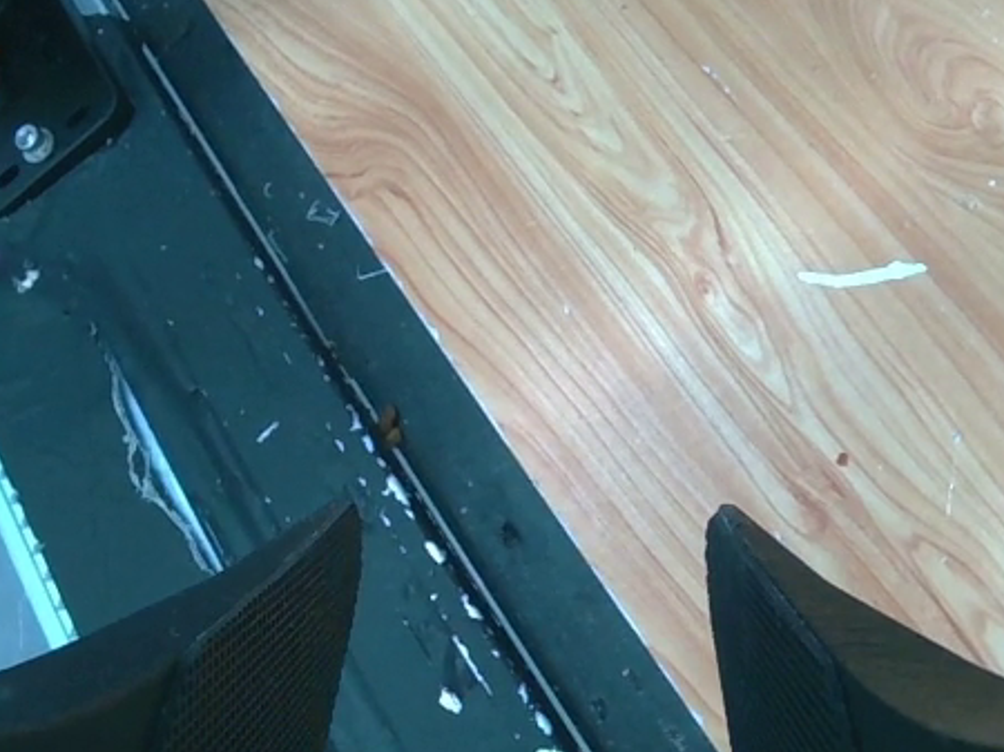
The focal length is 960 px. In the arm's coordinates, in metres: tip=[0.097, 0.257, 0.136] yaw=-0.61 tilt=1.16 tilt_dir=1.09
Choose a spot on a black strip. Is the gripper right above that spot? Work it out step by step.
Black strip: at (302, 317)
Spot straight below the gripper: (671, 590)
Gap right in the picture ≈ -0.120 m
Gap up in the picture ≈ 0.090 m
Picture right, in the arm's axes = (cos(yaw), sin(yaw)) = (cos(-0.61), sin(-0.61)) = (0.820, -0.573)
Picture up, in the arm's axes = (-sin(yaw), cos(yaw)) = (0.573, 0.820)
Move = gap right * picture right + gap up * picture up = -0.120 * (0.820, -0.573) + 0.090 * (0.573, 0.820) = (-0.047, 0.143) m
Goal = tip + move = (0.097, 0.257) + (-0.047, 0.143) = (0.050, 0.400) m
Length of the move = sqrt((-0.047)^2 + 0.143^2) = 0.151 m
Lined up (within 0.02 m)? 0.151 >= 0.02, so no
